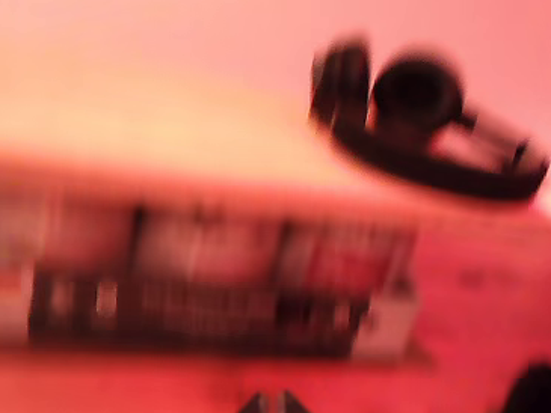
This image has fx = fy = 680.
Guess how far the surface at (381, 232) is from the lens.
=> 46.1 cm
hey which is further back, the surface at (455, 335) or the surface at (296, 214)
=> the surface at (455, 335)
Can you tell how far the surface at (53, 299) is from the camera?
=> 41.3 cm
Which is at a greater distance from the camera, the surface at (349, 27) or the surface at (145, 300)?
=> the surface at (349, 27)
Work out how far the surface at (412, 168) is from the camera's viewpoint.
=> 43.8 cm
